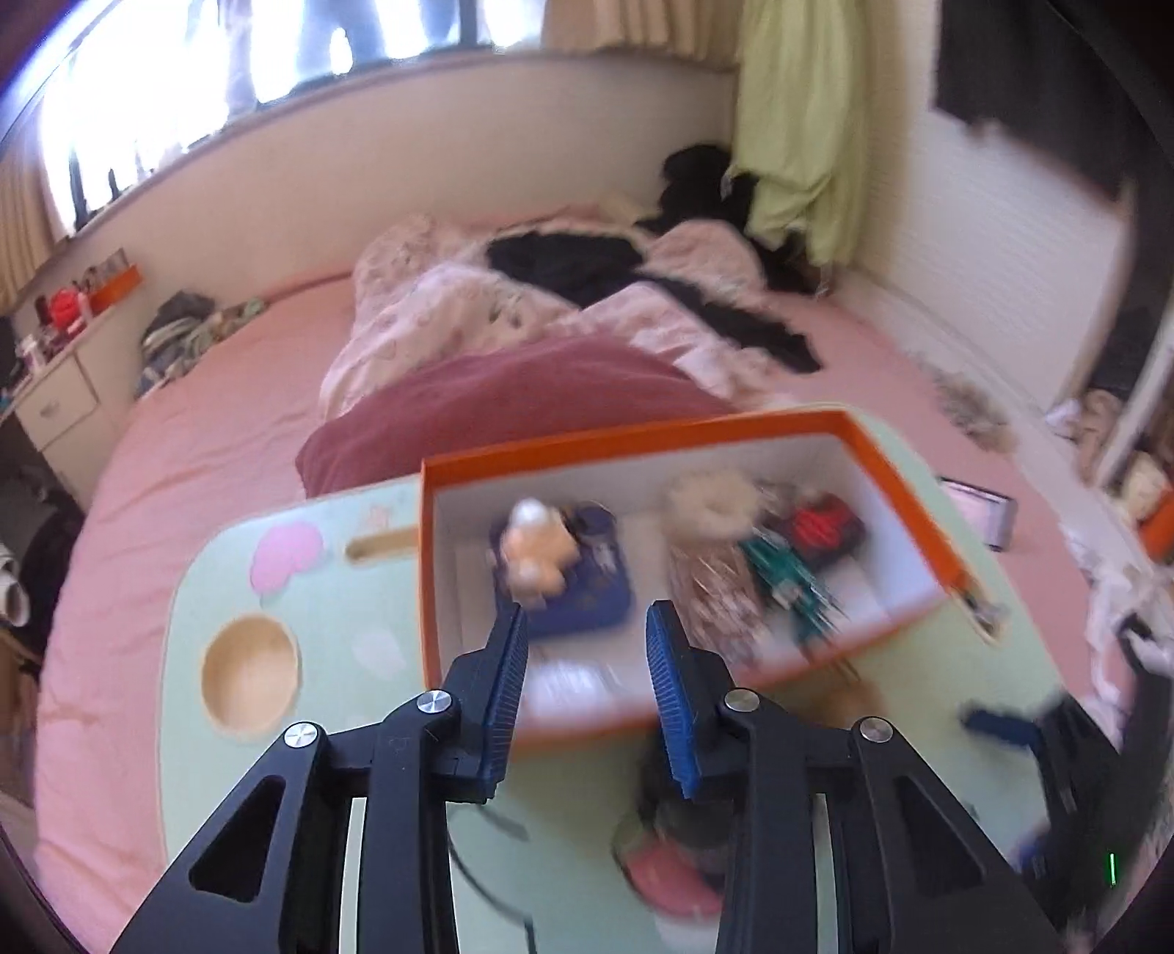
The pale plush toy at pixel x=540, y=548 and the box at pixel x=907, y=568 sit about 19 cm from each other.
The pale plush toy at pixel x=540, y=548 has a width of 3 cm.
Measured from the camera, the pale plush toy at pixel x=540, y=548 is 19 cm away.
